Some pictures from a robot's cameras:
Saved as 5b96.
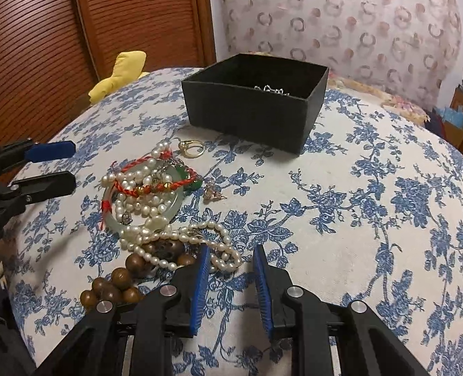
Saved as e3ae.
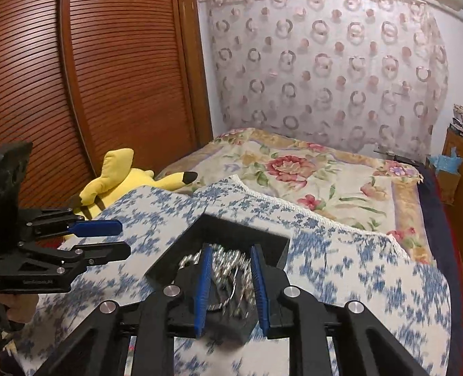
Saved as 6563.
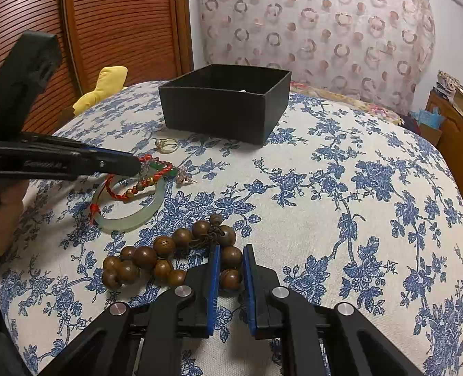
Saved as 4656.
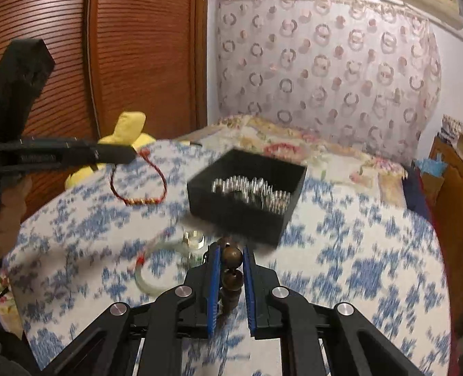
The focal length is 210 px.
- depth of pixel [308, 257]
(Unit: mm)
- About 233 millimetres.
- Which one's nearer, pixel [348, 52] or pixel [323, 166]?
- Pixel [323, 166].
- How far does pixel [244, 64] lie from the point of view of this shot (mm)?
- About 1939 millimetres.
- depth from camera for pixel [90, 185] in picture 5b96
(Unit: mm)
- About 188 millimetres.
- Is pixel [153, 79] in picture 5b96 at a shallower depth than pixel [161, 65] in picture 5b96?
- Yes.
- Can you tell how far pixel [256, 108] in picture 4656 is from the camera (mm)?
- About 2141 millimetres.
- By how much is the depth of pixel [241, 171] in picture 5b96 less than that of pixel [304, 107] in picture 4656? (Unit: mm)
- 1714 millimetres.
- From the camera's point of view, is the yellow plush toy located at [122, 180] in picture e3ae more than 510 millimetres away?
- Yes.
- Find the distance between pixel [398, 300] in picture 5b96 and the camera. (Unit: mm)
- About 93 millimetres.
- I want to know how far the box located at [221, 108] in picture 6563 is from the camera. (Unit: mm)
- About 203 millimetres.
